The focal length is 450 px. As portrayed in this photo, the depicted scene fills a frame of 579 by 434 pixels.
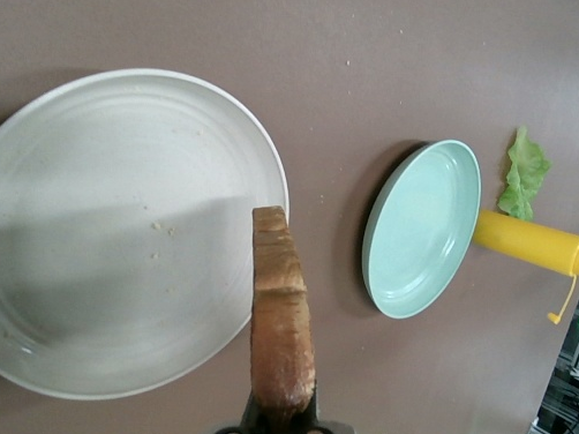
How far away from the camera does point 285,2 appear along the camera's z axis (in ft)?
1.02

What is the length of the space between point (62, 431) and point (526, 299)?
865 mm

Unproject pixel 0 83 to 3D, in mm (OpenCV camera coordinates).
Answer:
(-137, -63, 221)

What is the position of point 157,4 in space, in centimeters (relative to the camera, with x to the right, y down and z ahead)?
(-7.4, -11.9, 25.7)

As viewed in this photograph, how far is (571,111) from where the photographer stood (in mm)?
737

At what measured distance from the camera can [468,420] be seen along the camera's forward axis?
866 millimetres

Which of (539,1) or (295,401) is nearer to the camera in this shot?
(295,401)

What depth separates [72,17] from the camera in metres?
0.23

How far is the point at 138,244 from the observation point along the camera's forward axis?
28.5 cm

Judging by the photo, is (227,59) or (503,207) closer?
(227,59)

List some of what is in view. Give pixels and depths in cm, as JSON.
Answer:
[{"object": "plate", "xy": [42, 333], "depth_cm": 25.7}, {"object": "slice", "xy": [282, 328], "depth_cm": 12.9}]

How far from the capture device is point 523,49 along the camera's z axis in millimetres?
555

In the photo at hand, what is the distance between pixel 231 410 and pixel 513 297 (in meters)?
0.65

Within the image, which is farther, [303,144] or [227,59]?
[303,144]

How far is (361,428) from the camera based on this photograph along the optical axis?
57.0cm

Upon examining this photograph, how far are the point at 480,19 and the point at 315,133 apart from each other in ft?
0.84

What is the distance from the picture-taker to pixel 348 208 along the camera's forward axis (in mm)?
421

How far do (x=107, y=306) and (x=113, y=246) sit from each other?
40 mm
